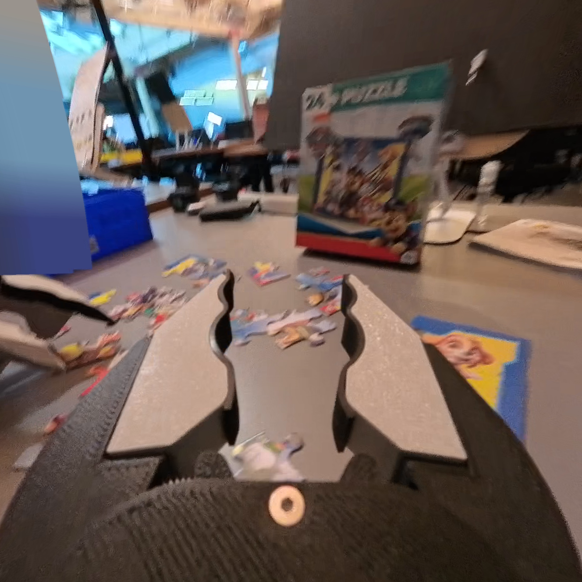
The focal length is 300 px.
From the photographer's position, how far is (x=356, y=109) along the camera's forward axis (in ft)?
1.241

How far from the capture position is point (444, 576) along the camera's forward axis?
0.135ft

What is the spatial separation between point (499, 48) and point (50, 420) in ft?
1.868

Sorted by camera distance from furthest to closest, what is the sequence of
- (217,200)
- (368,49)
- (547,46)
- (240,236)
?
(217,200)
(240,236)
(368,49)
(547,46)

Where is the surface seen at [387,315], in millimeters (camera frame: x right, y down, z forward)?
(33, 9, 103)

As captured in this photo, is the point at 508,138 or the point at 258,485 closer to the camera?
the point at 258,485

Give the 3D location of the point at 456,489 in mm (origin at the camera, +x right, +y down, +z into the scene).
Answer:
(31, 38, 55)

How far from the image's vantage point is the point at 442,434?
0.211 feet

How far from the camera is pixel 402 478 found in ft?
0.209

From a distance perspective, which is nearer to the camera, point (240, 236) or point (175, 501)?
point (175, 501)

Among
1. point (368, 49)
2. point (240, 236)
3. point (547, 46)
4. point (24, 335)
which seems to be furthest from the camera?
point (240, 236)

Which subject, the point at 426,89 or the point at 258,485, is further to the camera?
the point at 426,89

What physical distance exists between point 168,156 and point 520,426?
333.8 cm

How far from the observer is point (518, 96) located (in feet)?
1.083

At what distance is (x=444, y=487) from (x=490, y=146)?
41.4cm

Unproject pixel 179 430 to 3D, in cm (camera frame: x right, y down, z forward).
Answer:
(-2.5, 3.1, 6.4)

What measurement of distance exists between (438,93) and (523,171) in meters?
1.850

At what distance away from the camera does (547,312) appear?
0.278 meters

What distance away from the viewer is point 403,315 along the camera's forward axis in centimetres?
29.9

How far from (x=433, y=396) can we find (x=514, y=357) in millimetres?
214

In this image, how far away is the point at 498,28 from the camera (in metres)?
0.337

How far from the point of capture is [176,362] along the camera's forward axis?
8.2 centimetres

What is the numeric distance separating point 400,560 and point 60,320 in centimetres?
35.5
